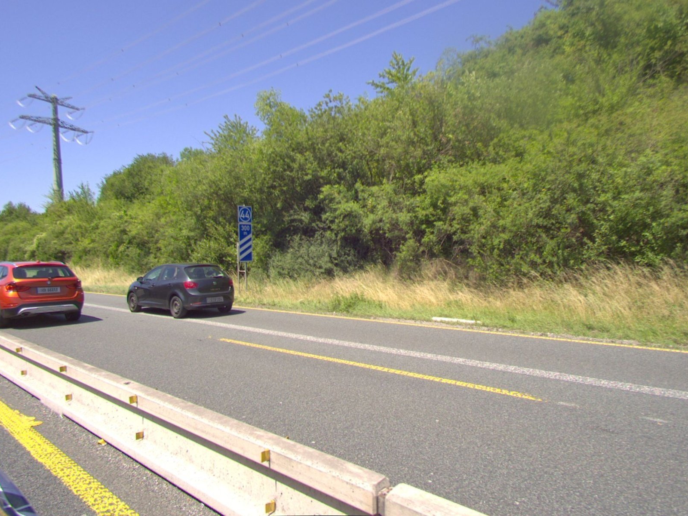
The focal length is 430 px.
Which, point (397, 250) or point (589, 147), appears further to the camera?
point (397, 250)

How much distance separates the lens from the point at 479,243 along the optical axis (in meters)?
11.7

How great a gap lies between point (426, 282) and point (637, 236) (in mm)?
5582

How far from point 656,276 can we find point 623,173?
2.46 metres

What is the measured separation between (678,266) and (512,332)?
435 cm

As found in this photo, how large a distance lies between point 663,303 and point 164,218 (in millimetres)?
23515

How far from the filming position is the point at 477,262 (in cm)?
1134

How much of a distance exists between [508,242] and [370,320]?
4.70 metres

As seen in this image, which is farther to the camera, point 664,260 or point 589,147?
point 589,147

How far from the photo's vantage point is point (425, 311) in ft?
35.4

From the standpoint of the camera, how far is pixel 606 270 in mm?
11058

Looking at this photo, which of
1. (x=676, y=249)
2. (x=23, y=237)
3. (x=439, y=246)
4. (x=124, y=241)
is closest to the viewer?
(x=676, y=249)

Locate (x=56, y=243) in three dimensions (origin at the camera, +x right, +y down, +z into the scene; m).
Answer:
(-25.85, -1.29, 37.64)

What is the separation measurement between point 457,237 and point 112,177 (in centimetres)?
3946

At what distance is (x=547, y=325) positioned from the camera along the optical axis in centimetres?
895

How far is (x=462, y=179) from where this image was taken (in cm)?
1348

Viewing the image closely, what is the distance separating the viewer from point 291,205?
63.4 ft

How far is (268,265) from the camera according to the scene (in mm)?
19199

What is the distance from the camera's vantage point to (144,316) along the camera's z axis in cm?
1212

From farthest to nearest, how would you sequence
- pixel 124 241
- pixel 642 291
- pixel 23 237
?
pixel 23 237 > pixel 124 241 > pixel 642 291

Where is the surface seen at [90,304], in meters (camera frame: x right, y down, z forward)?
(-5.31, 0.94, 8.79)

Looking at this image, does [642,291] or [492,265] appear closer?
[642,291]

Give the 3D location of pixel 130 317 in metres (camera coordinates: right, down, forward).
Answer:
(-6.04, 1.62, 11.90)
